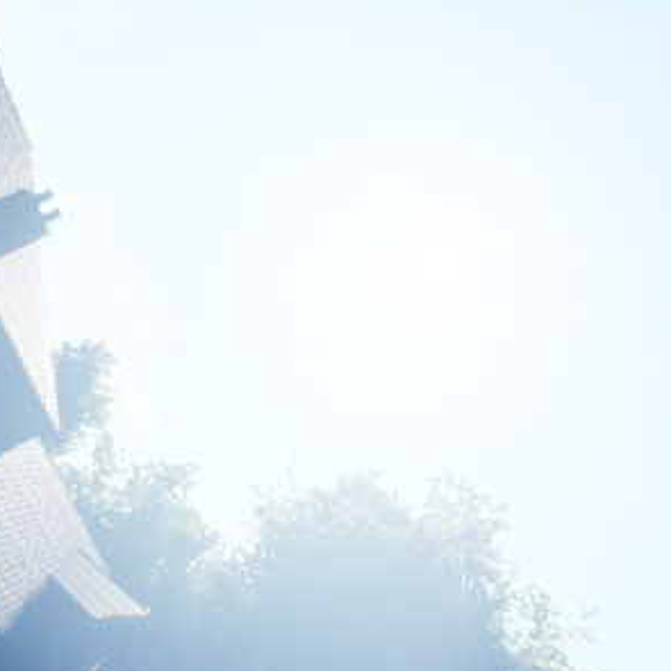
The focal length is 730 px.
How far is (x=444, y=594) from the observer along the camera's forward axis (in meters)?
46.7

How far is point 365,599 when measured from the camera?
4199 cm

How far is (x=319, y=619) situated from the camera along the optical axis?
1730 inches

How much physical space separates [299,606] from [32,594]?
31247mm

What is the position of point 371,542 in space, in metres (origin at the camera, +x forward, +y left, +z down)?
(42.35, -2.17, 12.27)

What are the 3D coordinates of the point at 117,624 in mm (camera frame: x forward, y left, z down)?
(21915, 6648, 8878)

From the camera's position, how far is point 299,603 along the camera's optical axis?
50677 millimetres

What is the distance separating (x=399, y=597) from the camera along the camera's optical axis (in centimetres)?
4284

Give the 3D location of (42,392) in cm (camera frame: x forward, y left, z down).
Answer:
(1782, 720, 145)

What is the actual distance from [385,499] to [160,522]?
2583cm

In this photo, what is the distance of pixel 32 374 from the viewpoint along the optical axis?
1753 cm

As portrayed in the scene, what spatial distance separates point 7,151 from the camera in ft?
63.7

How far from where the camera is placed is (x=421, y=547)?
40.8 m

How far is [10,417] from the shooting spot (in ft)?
57.5

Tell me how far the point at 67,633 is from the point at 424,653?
28.0 m
